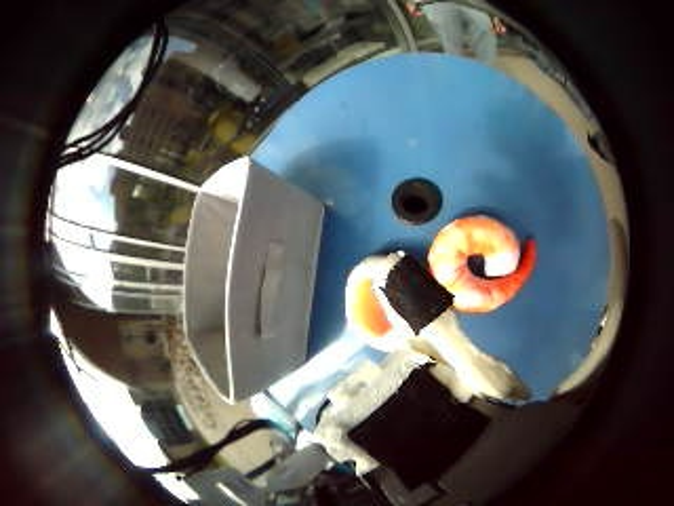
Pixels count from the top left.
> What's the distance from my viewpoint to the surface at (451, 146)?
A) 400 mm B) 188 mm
B)
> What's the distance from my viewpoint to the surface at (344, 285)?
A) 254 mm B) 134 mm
A)
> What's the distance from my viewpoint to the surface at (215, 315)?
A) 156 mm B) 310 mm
B)
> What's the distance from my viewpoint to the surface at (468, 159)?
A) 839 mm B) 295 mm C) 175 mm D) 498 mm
C)
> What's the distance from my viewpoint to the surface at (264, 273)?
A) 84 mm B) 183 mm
B)
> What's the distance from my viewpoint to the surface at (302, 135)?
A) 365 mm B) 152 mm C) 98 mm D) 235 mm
A)
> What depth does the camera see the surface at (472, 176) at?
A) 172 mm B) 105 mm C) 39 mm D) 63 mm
A)
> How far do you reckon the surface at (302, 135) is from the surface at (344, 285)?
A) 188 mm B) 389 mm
B)
